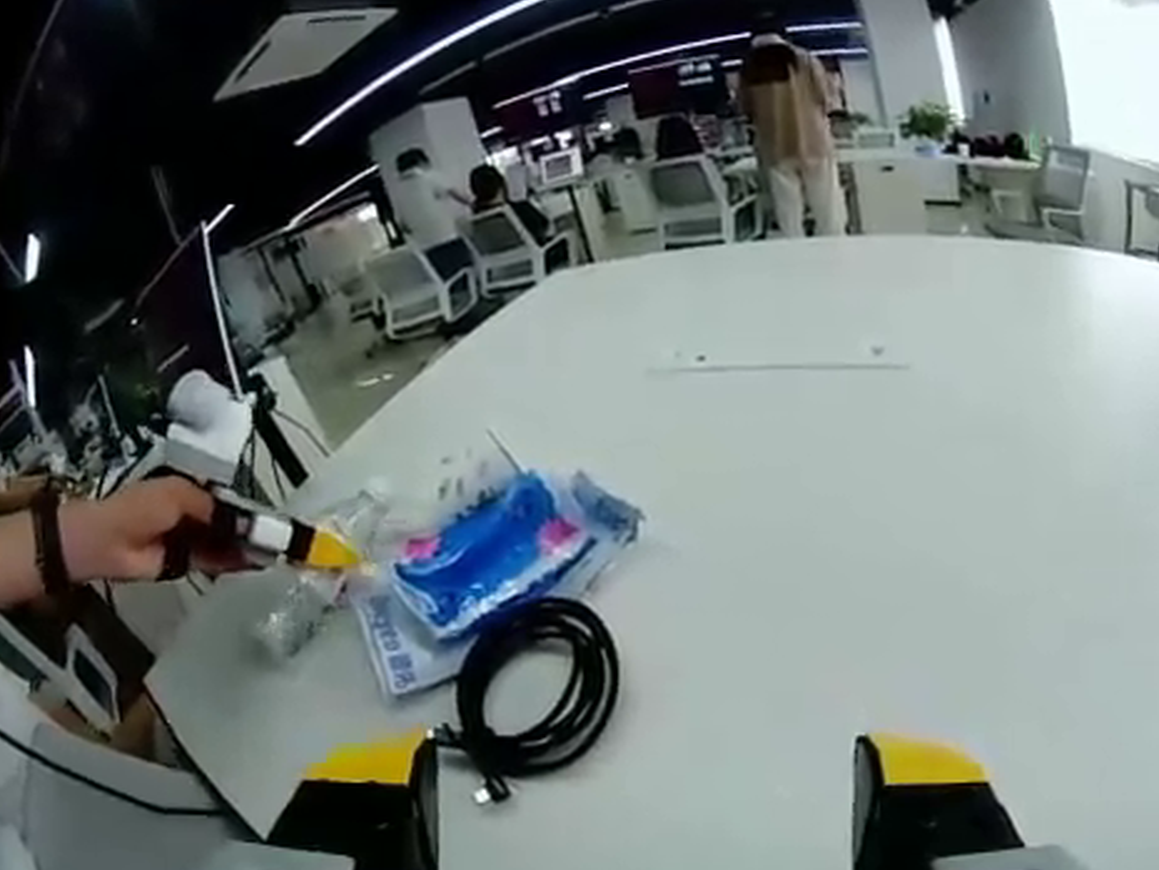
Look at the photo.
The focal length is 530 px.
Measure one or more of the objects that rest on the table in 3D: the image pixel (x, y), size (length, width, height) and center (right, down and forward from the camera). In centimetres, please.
coiled black cable: [586, 704]; [11.0, 9.5, 1.8]; [-3.2, 14.0, 26.9] cm

